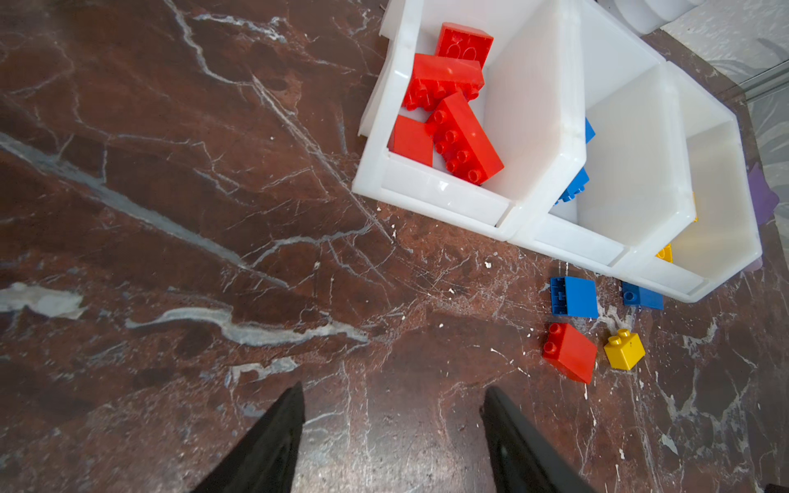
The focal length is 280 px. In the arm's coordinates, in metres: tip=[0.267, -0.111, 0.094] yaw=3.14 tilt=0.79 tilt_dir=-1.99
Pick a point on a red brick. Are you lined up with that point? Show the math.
Red brick: pixel (570, 352)
Spot straight below the gripper: (337, 366)
Error right in the image ≈ 0.188 m
Error up in the image ≈ 0.000 m
Image right, in the arm's axes = (cos(yaw), sin(yaw)) = (cos(3.14), sin(3.14)) = (-1.000, 0.002)
Image up, in the arm's axes = (-sin(yaw), cos(yaw)) = (-0.002, -1.000)
Move = error right × image right + error up × image up = 0.188 × (-1.000, 0.002) + 0.000 × (-0.002, -1.000) = (-0.188, 0.000) m
Goal = tip + move = (0.267, -0.111) + (-0.188, 0.000) = (0.079, -0.111) m
Length of the move = √((-0.188)² + 0.000²) = 0.188 m
Lined up (within 0.02 m)? 0.188 ≥ 0.02, so no
